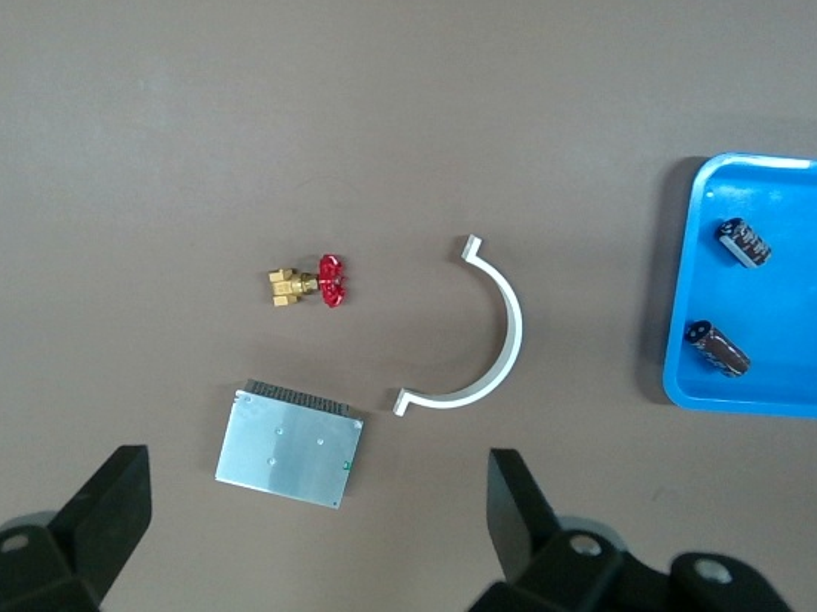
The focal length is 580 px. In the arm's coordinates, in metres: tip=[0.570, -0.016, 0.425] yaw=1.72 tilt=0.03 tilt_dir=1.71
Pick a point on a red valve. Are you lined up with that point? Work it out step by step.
Red valve: at (331, 270)
Where the gripper would land: (331, 292)
Gap right in the image: about 0.000 m
Gap up in the image: about 0.021 m
Image right, in the arm's axes = (cos(yaw), sin(yaw)) = (cos(1.72), sin(1.72)) = (-0.149, 0.989)
Image up, in the arm's axes = (-sin(yaw), cos(yaw)) = (-0.989, -0.149)
Move = gap right * image right + gap up * image up = 0.000 * (-0.149, 0.989) + 0.021 * (-0.989, -0.149) = (-0.021, -0.003) m
Target = tip + move = (0.570, -0.016) + (-0.021, -0.003) = (0.549, -0.019) m
Distance to move = sqrt((-0.021)^2 + (-0.003)^2) = 0.021 m
Lined up (within 0.02 m)? 0.021 >= 0.02, so no
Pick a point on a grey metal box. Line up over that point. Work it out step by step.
Grey metal box: at (292, 440)
Where the gripper would land: (331, 292)
Gap right in the image: about -0.043 m
Gap up in the image: about -0.149 m
Image right, in the arm's axes = (cos(yaw), sin(yaw)) = (cos(1.72), sin(1.72)) = (-0.149, 0.989)
Image up, in the arm's axes = (-sin(yaw), cos(yaw)) = (-0.989, -0.149)
Move = gap right * image right + gap up * image up = -0.043 * (-0.149, 0.989) + (-0.149) * (-0.989, -0.149) = (0.154, -0.020) m
Target = tip + move = (0.570, -0.016) + (0.154, -0.020) = (0.724, -0.036) m
Distance to move = sqrt(0.154^2 + (-0.020)^2) = 0.155 m
Already lined up (within 0.02 m)? 0.155 >= 0.02, so no
